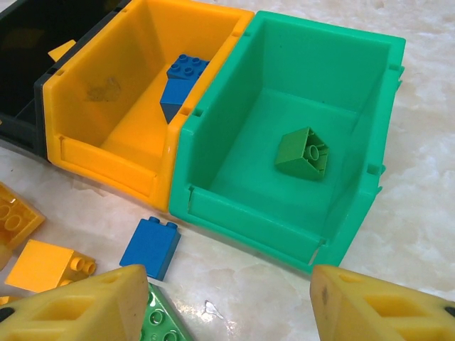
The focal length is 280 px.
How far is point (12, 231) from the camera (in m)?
0.221
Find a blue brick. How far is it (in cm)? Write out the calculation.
Location: (153, 241)
Edge pixels: (131, 237), (172, 254)
Size in the image = √((172 - 131)² + (254 - 237)²) = 44 px
Physical size ≈ 3.4 cm
Depth = focal length × physical size / size in the image = 280 × 3.4 / 44 = 21.6 cm
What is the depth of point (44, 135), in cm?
22.9
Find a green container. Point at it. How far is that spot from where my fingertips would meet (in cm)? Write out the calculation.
Where the fingertips would meet: at (229, 279), depth ≈ 9.3 cm
Green container: at (296, 74), depth ≈ 26.3 cm
Ahead = object depth - fingertip depth = 26.3 - 9.3 = 17.0 cm
Right of the fingertips ≈ 6.4 cm
Down from the fingertips ≈ -12.9 cm
Straight-line distance = √(ahead² + right² + down²) = √(17.0² + 6.4² + (-12.9)²) = 22.3 cm
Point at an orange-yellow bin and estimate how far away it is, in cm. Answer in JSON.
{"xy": [109, 135], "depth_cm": 28.0}
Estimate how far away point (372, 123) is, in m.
0.174
